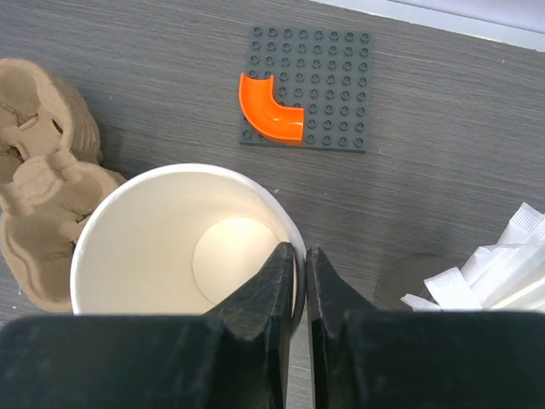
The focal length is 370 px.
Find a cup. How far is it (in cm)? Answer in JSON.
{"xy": [184, 232], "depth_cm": 19.0}
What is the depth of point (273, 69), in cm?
37.8
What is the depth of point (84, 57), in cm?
39.2
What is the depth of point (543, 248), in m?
0.148
